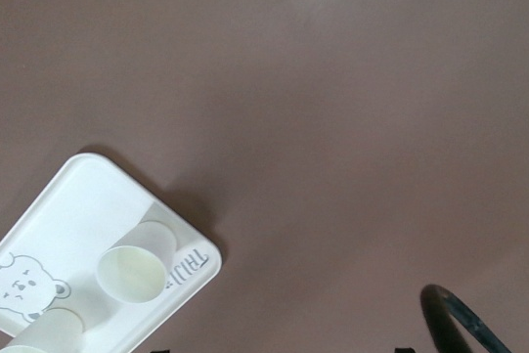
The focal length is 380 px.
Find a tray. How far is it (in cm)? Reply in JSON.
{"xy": [80, 200], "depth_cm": 45.3}
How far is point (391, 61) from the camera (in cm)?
40.8
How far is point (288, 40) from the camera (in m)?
0.394
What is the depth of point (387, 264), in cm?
51.9
